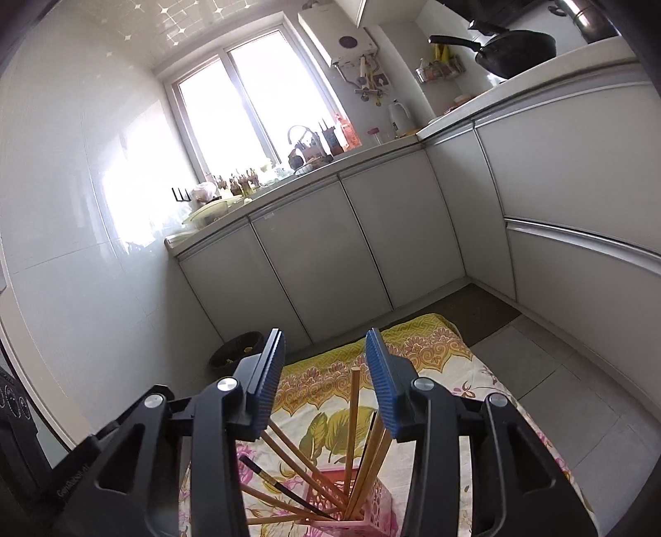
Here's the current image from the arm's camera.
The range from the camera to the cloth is 18.5 inches.
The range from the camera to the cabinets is 41.8 inches.
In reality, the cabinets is 15.8 inches wide.
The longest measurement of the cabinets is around 24.5 inches.
